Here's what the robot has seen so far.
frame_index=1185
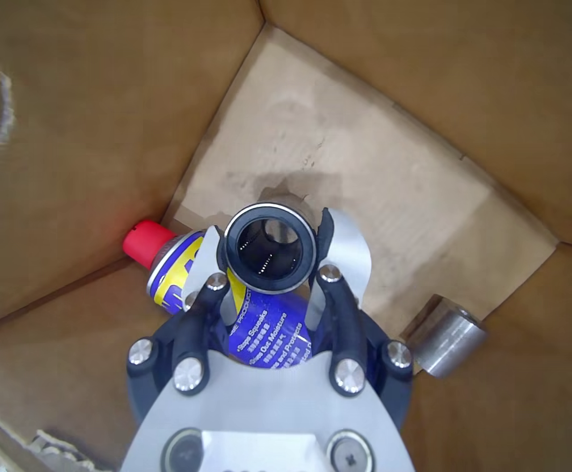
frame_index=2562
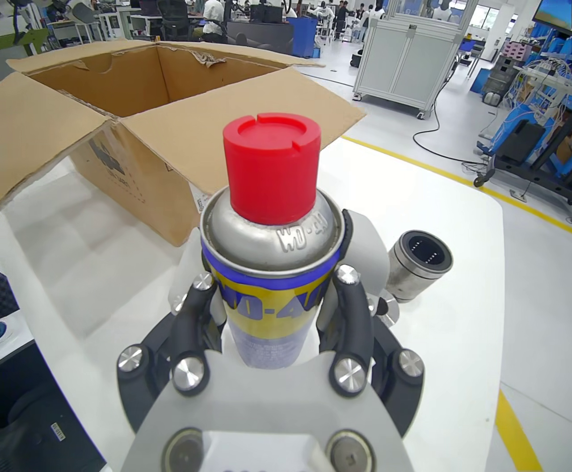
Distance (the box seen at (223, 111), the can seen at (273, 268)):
6 inches
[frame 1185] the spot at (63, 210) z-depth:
4 inches
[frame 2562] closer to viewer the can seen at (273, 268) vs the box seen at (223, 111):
the can
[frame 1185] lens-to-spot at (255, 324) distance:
5 inches
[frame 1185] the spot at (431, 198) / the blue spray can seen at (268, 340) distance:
6 inches
